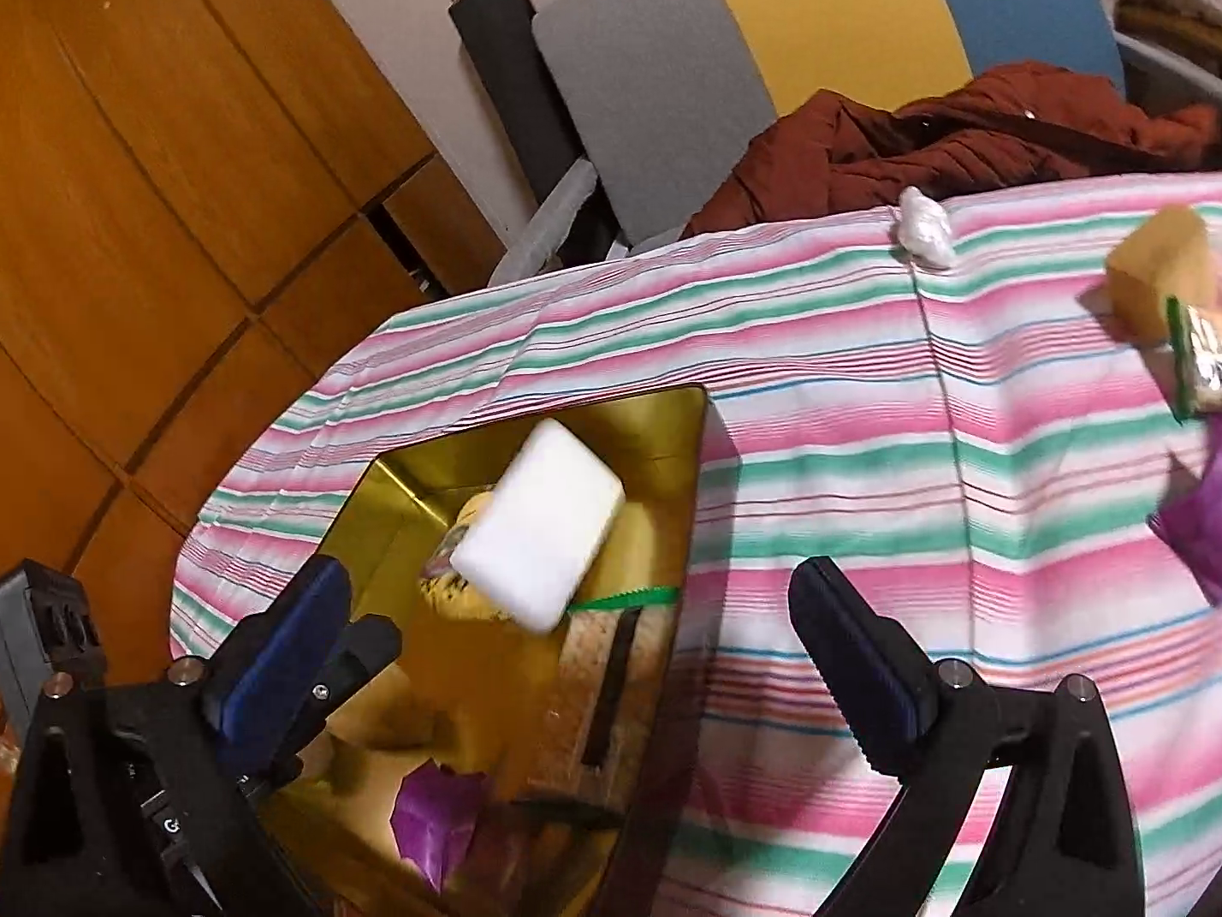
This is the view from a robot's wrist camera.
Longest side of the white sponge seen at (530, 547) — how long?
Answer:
8.4cm
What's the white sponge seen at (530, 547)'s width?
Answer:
5.6cm
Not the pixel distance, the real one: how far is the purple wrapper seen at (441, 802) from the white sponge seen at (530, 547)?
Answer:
12.2cm
